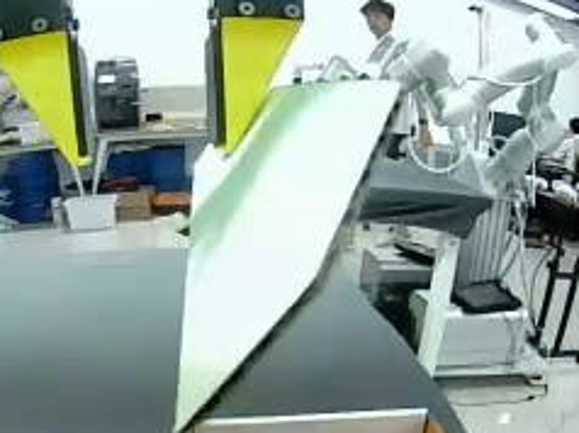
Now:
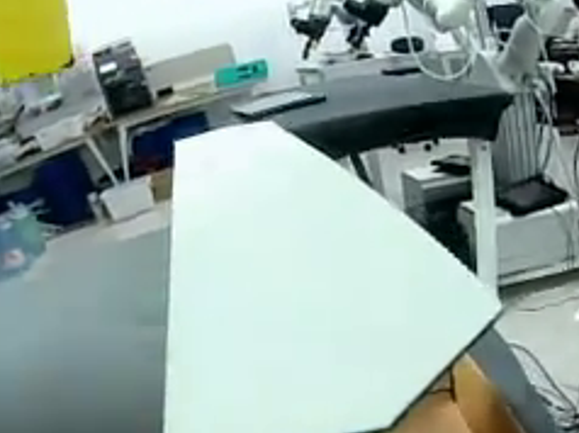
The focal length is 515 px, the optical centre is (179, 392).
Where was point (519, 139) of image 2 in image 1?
[487, 242]
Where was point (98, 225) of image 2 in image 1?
[55, 230]
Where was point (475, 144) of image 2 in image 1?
[445, 238]
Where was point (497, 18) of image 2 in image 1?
[497, 125]
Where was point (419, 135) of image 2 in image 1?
[393, 217]
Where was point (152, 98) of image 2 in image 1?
[139, 120]
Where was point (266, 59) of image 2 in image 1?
hidden
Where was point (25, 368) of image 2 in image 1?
out of view
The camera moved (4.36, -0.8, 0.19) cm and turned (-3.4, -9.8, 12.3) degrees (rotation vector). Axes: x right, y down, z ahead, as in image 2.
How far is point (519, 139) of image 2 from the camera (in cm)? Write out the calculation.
Match in image 1: (487, 242)
Lens distortion: too large to triangulate
Estimated depth ≈ 140.3 cm
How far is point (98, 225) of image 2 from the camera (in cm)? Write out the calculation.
Match in image 1: (55, 230)
Lens distortion: too large to triangulate
Estimated depth ≈ 406.3 cm
